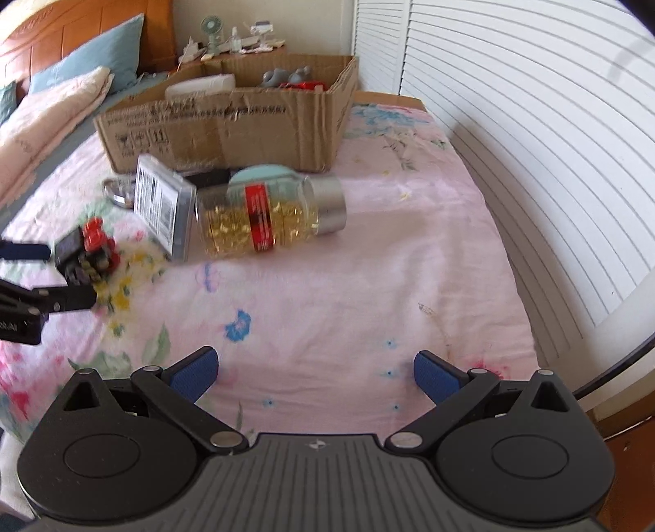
Question: the depth at point x=521, y=114? Answer in a sentence.
Answer: The depth of point x=521, y=114 is 30.0cm.

Question: What's the distance to point x=236, y=233 from the camera position? Answer in a sentence.
Answer: Along the camera's viewing axis, point x=236, y=233 is 17.5cm out.

Question: Distance of point x=388, y=326 from the lens? Answer in a sentence.
Answer: From where the picture was taken, point x=388, y=326 is about 16.4cm away.

